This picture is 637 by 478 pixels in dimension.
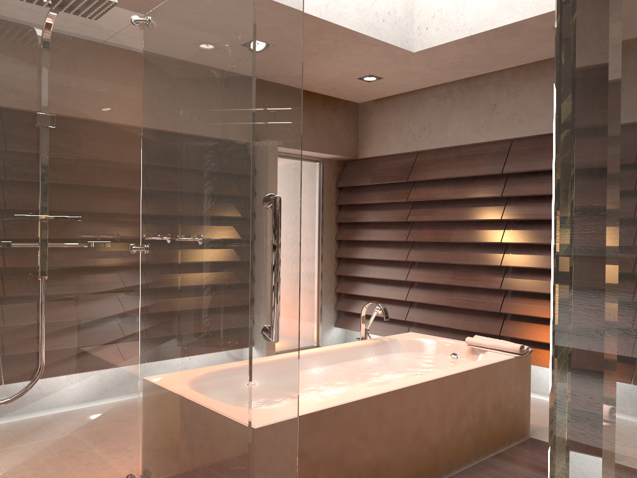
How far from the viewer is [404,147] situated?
536cm

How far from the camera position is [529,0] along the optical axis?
330 centimetres

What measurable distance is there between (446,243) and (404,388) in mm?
2706

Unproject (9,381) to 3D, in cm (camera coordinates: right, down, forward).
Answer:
(-77, 35, 137)

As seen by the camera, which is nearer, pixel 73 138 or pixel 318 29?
pixel 73 138

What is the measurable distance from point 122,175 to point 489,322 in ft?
12.6

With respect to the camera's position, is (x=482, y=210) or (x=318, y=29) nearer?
(x=318, y=29)

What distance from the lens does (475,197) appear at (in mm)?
4692

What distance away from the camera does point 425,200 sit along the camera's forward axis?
5084 millimetres

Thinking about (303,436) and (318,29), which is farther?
(318,29)

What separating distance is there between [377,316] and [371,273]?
447 mm

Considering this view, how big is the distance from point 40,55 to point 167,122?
1.11 feet

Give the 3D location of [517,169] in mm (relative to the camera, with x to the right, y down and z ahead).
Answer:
(1591, -554, 4404)

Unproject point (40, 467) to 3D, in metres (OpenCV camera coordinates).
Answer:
(-0.70, 0.57, 1.39)

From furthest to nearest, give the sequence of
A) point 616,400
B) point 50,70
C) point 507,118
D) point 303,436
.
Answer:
1. point 507,118
2. point 303,436
3. point 50,70
4. point 616,400

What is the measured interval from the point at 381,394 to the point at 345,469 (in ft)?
1.13

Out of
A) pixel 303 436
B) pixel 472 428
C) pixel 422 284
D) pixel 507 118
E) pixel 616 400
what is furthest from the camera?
pixel 422 284

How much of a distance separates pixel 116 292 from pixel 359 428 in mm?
1291

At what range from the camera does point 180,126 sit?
1481 mm

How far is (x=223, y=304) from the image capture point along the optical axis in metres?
1.52

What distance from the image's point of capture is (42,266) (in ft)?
4.55

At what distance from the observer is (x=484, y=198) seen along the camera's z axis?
4.73 meters

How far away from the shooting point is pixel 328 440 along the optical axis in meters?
2.19
